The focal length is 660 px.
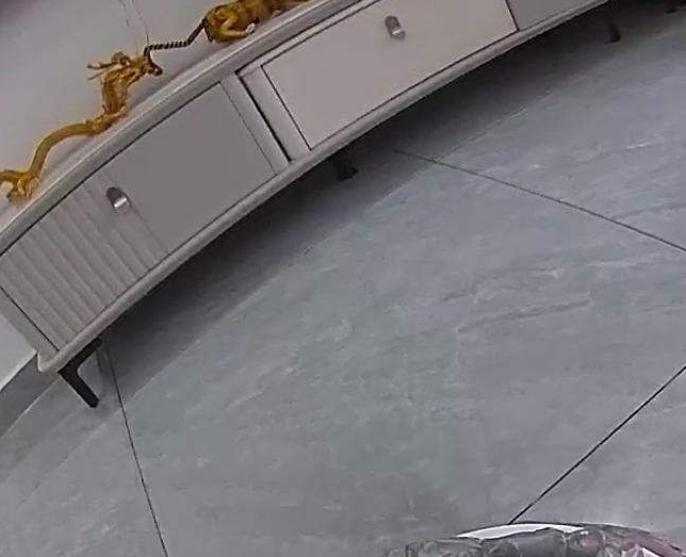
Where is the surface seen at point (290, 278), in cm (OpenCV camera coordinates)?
(-10.1, -0.2, 126.1)

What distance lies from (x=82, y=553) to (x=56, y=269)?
53.2 centimetres

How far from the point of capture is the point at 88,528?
98.1cm

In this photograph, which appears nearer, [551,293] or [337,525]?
[337,525]

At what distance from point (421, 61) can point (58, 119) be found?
799mm

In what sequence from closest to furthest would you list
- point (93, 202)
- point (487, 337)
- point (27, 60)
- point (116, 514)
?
point (487, 337) → point (116, 514) → point (93, 202) → point (27, 60)

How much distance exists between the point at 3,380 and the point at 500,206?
1238 millimetres

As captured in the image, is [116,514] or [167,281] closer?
[116,514]

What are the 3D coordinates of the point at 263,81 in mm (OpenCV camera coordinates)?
(-166, -397, 1264)

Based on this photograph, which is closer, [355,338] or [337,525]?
[337,525]

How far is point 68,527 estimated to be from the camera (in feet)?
3.33

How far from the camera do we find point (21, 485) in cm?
123.7

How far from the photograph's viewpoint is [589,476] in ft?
1.99

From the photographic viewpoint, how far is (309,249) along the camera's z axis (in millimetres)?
1317

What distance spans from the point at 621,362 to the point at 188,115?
0.90m

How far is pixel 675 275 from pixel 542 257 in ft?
0.69

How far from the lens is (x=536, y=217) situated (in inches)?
40.63

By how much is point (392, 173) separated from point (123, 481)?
2.733ft

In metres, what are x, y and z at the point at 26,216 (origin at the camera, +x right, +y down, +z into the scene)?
(-0.595, -0.150, 1.136)

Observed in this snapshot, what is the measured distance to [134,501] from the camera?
0.96m

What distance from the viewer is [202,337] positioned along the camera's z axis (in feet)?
4.13

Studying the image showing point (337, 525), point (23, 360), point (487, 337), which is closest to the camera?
point (337, 525)

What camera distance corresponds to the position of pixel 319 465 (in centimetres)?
81.4
